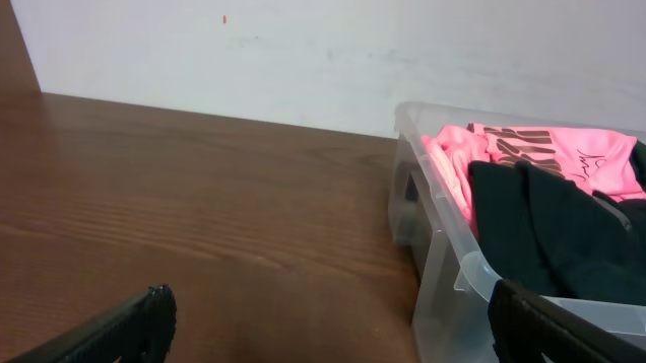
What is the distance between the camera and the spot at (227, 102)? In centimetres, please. It's 60.8 cm away.
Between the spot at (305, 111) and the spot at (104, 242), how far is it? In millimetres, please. That's roughly 386 mm.
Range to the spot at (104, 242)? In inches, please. About 12.7 in from the camera.
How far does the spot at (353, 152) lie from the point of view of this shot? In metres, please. Somewhere near 0.558 m.
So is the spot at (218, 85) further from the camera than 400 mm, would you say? yes
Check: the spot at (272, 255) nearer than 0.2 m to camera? no
